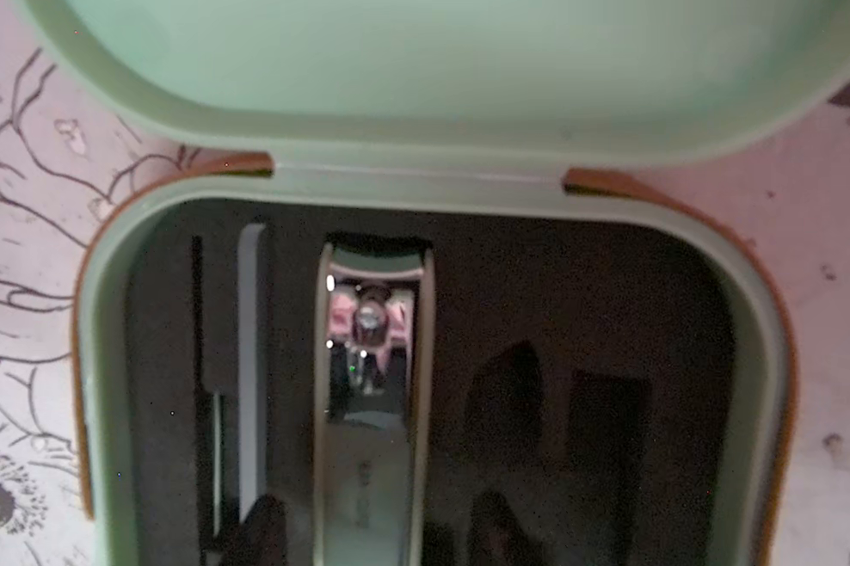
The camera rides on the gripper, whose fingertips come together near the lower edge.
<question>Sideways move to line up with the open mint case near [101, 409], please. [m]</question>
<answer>0.047 metres left.</answer>
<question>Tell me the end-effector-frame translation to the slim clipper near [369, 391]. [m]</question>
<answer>Move the gripper 0.002 metres left, 0.021 metres up and 0.007 metres forward.</answer>
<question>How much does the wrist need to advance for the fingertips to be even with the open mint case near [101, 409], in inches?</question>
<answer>Around 0.4 inches to go.</answer>
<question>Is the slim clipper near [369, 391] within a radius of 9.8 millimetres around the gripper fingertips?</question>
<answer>No.</answer>
